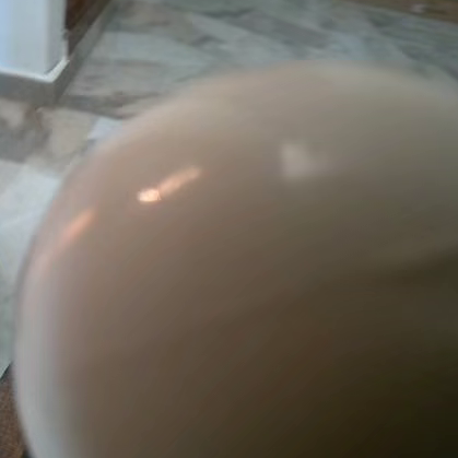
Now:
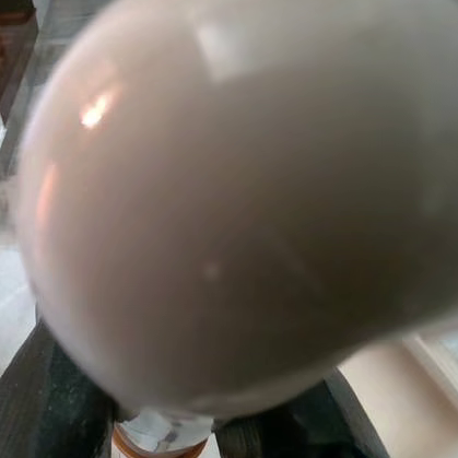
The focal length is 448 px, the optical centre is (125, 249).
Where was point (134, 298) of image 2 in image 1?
out of view
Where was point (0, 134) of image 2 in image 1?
[61, 64]
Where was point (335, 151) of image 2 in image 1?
out of view
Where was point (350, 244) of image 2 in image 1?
out of view
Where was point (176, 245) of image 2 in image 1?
out of view
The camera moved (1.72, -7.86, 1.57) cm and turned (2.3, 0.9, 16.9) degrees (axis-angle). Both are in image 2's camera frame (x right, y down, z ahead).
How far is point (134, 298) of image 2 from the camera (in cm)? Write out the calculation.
Match in image 1: out of view, so can't triangulate
Depth by eye ≈ 6.3 cm
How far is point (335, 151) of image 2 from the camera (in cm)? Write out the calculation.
Match in image 1: out of view, so can't triangulate
Depth by eye ≈ 5.6 cm
